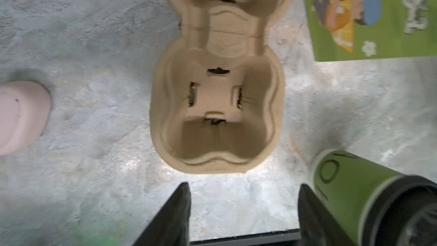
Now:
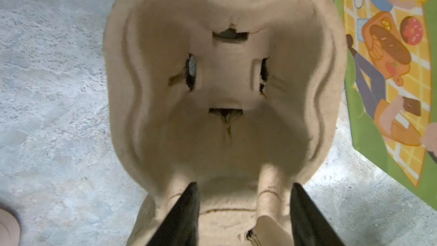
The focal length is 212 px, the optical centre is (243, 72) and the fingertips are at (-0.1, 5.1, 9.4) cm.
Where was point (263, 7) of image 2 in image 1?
out of view
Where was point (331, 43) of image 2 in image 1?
out of view
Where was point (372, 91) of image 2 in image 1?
[322, 3]
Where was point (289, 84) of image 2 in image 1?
out of view
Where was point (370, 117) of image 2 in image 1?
[323, 25]
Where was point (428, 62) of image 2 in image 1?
out of view
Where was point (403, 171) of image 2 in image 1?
[344, 48]
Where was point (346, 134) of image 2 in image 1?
[310, 50]
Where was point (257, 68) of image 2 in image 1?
out of view
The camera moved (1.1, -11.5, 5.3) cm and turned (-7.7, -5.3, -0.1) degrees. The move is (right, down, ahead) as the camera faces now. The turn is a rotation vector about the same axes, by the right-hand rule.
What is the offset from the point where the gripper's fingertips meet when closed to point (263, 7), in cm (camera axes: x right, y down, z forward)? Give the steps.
Match in image 1: out of view, so can't triangulate
Estimated depth ≈ 9.5 cm
Right of the camera ≈ 0.9 cm
Down from the camera ≈ -2.7 cm
From the fingertips = (right, down, depth) − fingertips = (0.9, -2.7, 9.5) − (-0.1, 5.1, 9.4) = (1.0, -7.8, 0.1) cm
Would the fingertips close on that exact spot? no
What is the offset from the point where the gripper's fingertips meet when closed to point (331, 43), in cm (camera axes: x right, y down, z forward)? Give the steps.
Match in image 1: out of view, so can't triangulate
Estimated depth ≈ 9.6 cm
Right of the camera = (x − centre x) × depth / focal length = (331 − 243) × 9.6 / 212 = 4.0 cm
Down from the camera = (y − centre y) × depth / focal length = (43 − 72) × 9.6 / 212 = -1.3 cm
From the fingertips = (right, down, depth) − fingertips = (4.0, -1.3, 9.6) − (-0.1, 5.1, 9.4) = (4.1, -6.4, 0.2) cm
Would the fingertips close on that exact spot? no
